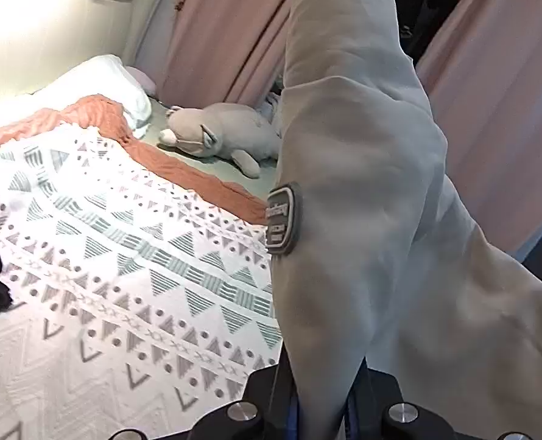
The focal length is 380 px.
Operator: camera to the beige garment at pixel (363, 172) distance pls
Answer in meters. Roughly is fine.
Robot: 0.1
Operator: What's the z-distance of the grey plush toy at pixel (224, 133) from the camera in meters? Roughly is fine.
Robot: 1.3
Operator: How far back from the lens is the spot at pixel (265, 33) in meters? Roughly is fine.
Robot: 1.5
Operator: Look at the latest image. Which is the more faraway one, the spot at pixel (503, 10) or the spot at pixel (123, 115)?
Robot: spot at pixel (503, 10)
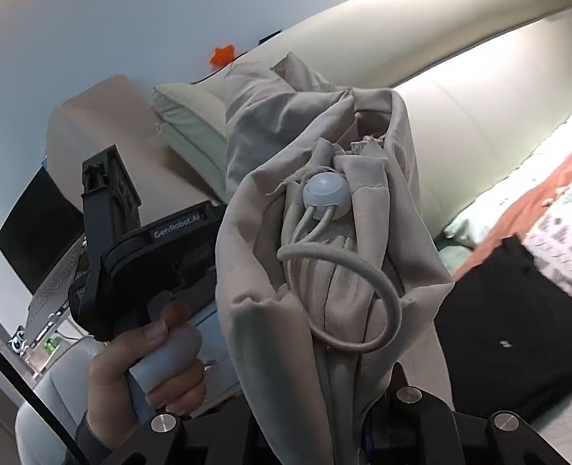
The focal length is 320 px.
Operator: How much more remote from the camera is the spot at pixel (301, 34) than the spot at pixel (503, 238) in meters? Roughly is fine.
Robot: 0.3
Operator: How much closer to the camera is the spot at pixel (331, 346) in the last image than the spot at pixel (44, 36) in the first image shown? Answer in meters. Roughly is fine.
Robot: 0.8
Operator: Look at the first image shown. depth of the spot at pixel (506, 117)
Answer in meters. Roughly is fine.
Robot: 1.6
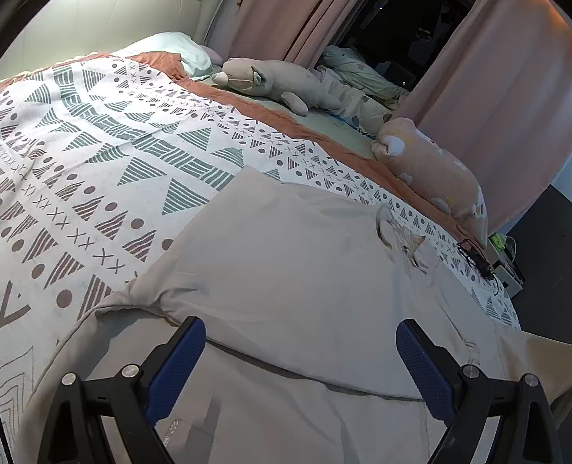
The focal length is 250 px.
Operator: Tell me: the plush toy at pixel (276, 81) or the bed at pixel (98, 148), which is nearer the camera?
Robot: bed
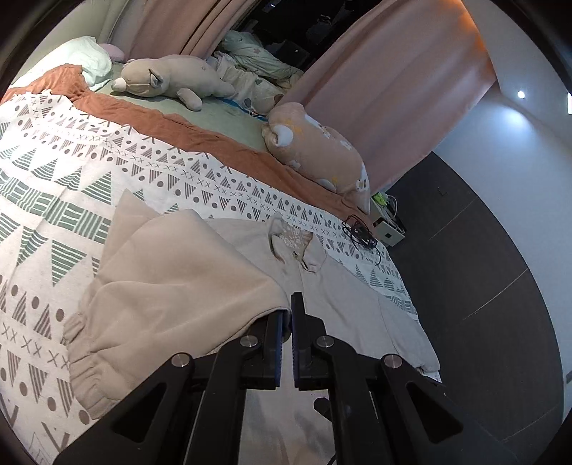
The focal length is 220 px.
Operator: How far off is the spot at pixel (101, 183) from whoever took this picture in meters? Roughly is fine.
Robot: 0.3
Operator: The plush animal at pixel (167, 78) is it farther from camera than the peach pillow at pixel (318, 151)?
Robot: nope
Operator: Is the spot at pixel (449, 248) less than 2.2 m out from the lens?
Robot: yep
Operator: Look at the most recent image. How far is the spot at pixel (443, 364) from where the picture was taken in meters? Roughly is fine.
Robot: 1.1
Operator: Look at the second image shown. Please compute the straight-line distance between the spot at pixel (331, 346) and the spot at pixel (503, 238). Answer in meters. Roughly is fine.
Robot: 0.6
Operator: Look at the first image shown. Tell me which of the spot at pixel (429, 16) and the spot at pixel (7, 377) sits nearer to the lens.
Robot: spot at pixel (7, 377)
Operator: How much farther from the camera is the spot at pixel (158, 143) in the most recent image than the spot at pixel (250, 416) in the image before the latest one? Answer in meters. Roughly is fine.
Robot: 0.3
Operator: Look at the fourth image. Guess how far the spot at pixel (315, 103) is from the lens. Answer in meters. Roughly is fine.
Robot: 1.1
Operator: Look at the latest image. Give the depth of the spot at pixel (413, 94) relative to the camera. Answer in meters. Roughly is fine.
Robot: 1.1
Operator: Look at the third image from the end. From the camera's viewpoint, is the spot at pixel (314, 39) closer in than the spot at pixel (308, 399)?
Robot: nope
